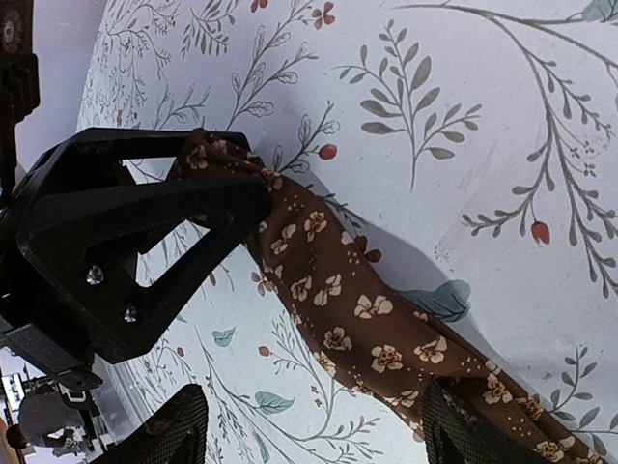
<question>Range to the spot at (326, 57)? Report lengths in m.</question>
<answer>0.112</answer>
<question>Checking: how far is the spot at (326, 57) from the spot at (160, 355)? Report lengths in m.</question>
<answer>0.252</answer>
<question>Going by depth from the camera, is the spot at (160, 355) the nearer one relative to the spot at (418, 324)? (yes/no)</question>
<answer>No</answer>
<question>Which one is less deep in the scene, the spot at (317, 43) or the spot at (214, 420)?</question>
<answer>spot at (317, 43)</answer>
<question>Give me the depth of the spot at (527, 118). Report lengths in m.</question>
<answer>0.072</answer>
<question>What distance is the spot at (72, 233) from the camera at? Report lengths in m.</question>
<answer>0.075</answer>
